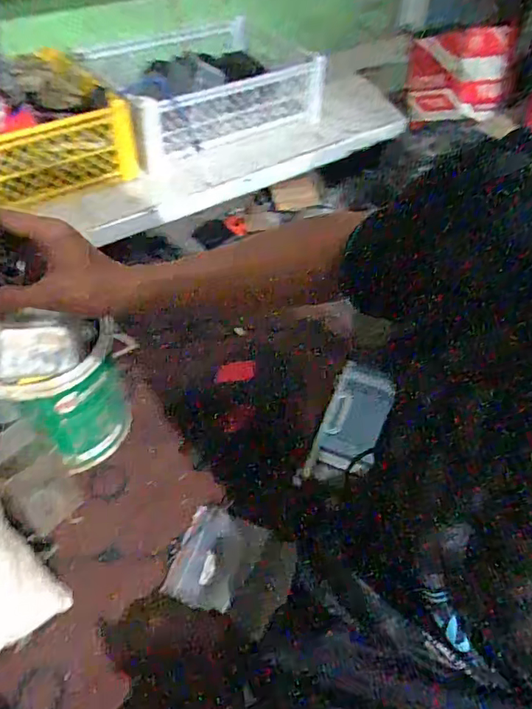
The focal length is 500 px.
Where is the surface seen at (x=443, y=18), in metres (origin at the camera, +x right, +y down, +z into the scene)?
(0.491, -0.930, 1.397)

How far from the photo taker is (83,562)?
2.027 ft

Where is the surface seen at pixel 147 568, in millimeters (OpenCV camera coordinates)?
(-146, 262, 617)

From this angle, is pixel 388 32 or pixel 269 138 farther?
pixel 388 32

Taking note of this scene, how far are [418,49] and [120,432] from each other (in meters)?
0.925

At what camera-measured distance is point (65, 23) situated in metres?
1.023

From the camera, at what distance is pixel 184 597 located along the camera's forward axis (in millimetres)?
605

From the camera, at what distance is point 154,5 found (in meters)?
1.065

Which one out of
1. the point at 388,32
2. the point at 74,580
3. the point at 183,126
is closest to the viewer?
the point at 74,580

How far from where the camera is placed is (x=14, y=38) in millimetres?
1030

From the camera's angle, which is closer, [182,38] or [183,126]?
[183,126]

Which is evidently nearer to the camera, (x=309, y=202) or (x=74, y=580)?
(x=74, y=580)

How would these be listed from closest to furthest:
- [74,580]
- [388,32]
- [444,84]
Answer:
[74,580] → [444,84] → [388,32]

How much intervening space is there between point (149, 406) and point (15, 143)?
0.461 metres

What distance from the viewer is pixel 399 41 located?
137.7 cm

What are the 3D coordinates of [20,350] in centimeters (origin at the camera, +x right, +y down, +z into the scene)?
(-27.6, -0.4, 56.7)

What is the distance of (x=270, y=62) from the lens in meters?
1.358

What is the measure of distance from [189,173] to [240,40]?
0.436 metres

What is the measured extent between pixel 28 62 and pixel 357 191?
2.308ft

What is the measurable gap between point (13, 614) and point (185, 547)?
0.663ft

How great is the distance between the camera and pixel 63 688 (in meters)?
0.540

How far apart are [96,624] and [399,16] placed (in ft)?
5.066

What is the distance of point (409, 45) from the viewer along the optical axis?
139.1 cm
